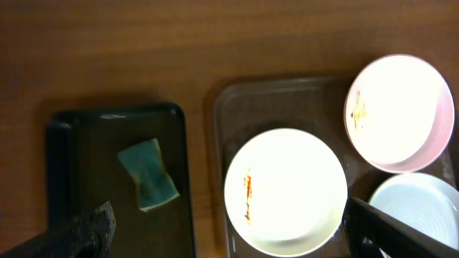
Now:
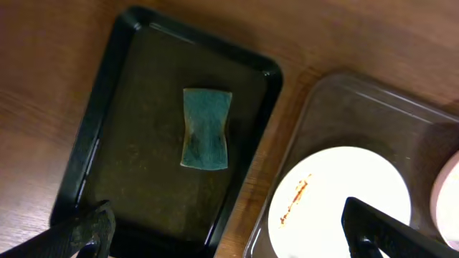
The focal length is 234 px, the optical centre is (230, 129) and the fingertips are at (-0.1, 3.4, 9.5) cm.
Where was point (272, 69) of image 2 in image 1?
[174, 108]
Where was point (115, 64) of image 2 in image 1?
[60, 159]
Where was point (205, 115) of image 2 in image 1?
[140, 164]
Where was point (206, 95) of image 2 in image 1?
[136, 150]
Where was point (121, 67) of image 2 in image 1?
[67, 159]
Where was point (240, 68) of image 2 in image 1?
[155, 117]
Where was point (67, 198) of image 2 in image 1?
out of view
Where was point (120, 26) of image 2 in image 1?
[52, 131]
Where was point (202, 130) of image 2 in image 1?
[144, 176]
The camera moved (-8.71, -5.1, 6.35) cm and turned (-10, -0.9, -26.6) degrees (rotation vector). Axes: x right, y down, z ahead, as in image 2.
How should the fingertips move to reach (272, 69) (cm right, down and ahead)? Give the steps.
Same point in image 1: (174, 108)
Lens distortion: small
With the camera's turn undone = (174, 108) rotated by (10, 0.9, 26.6) degrees = (201, 44)
Parallax in x = 201 − 272 = -71 px
Pixels from centre = 201 − 230 = -29 px
Depth = (focal length × move right − pixels from centre × move ahead) / parallax = (234 × (-8.71) − (-29) × 6.35) / (-71) = (-2038.14 − (-184.15)) / (-71) = -1853.99 / (-71) = 26.1 cm
Right of the camera = (x − centre x) × depth / focal length = (272 − 230) × 26.1 / 234 = 4.7 cm
Down from the camera = (y − centre y) × depth / focal length = (69 − 129) × 26.1 / 234 = -6.7 cm
Offset = (right, down, depth) − fingertips = (4.7, -6.7, 26.1) − (-0.1, 3.4, 9.5) = (4.8, -10.1, 16.6) cm
Between the fingers? no
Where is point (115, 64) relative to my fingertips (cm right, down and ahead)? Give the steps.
Same point in image 1: (60, 159)
Lens distortion: small
With the camera's turn undone = (60, 159) rotated by (10, 0.9, 26.6) degrees = (76, 40)
Parallax in x = 76 − 115 = -39 px
Pixels from centre = 76 − 230 = -154 px
Depth = (focal length × move right − pixels from centre × move ahead) / parallax = (234 × (-8.71) − (-154) × 6.35) / (-39) = (-2038.14 − (-977.9)) / (-39) = -1060.24 / (-39) = 27.2 cm
Right of the camera ≈ -13.5 cm
Down from the camera ≈ -7.7 cm
Offset = (right, down, depth) − fingertips = (-13.5, -7.7, 27.2) − (-0.1, 3.4, 9.5) = (-13.4, -11.1, 17.7) cm
Between the fingers? no
